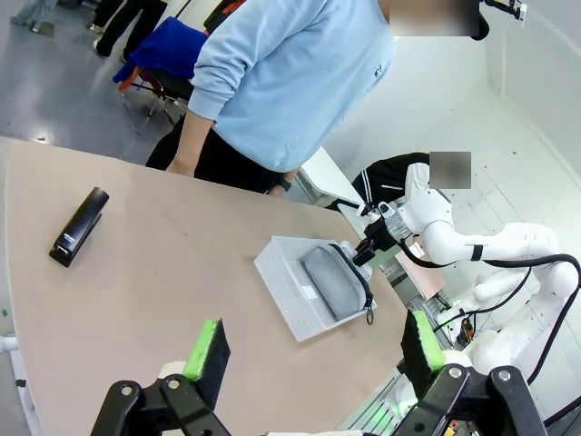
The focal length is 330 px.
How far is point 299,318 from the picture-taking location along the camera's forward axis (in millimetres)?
600

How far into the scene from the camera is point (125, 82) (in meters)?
2.185

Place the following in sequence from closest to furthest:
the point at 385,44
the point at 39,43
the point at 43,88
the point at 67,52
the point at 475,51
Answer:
the point at 385,44, the point at 43,88, the point at 39,43, the point at 67,52, the point at 475,51

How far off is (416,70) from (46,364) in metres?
3.023

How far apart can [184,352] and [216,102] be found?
502mm

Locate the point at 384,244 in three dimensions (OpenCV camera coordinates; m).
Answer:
(0.260, 0.060, 0.891)

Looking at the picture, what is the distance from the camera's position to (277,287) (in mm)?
634

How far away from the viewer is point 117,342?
0.348 meters

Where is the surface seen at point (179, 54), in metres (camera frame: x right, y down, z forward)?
(-0.733, -1.106, 1.893)

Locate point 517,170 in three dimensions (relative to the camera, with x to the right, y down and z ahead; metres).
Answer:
(2.240, -0.521, 2.687)

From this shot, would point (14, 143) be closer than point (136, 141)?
Yes

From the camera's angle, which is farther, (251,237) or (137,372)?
(251,237)

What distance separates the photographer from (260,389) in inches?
18.24

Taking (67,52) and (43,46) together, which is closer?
(43,46)

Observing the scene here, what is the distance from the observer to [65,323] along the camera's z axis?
0.309m

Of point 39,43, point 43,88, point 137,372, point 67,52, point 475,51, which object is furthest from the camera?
point 475,51

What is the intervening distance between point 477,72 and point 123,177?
10.887 feet

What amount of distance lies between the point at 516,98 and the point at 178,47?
3.018 meters

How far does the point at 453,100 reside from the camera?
2845 mm

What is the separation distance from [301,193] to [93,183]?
3.981 feet

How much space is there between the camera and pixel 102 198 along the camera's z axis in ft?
1.335

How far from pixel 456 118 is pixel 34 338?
145.32 inches

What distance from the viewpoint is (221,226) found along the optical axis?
0.677 metres
